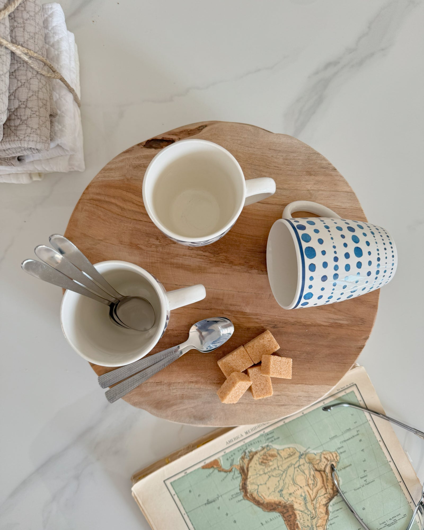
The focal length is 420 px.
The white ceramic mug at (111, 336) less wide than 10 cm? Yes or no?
Yes
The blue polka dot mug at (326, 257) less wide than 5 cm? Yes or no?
No
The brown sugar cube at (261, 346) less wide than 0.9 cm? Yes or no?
No
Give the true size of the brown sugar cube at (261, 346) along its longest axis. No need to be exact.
~3 cm
